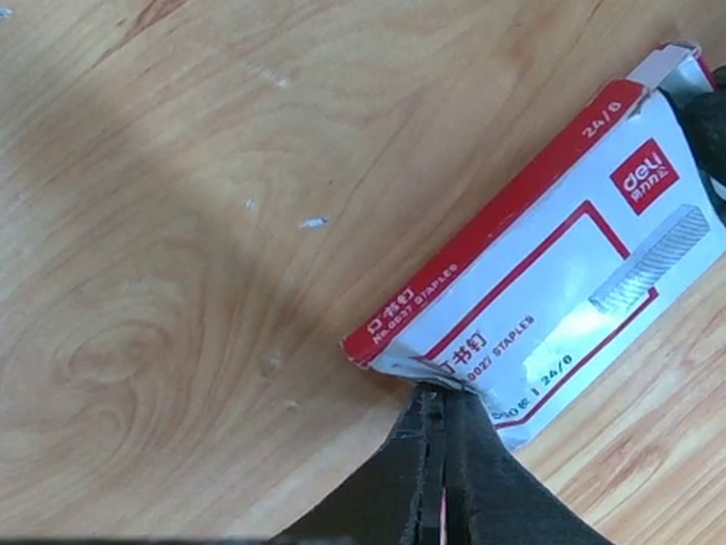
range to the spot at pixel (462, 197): 13.5cm
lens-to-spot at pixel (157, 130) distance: 11.6cm
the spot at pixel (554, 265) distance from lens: 13.2cm
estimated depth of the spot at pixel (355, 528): 8.0cm
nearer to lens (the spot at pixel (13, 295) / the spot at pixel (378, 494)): the spot at pixel (378, 494)
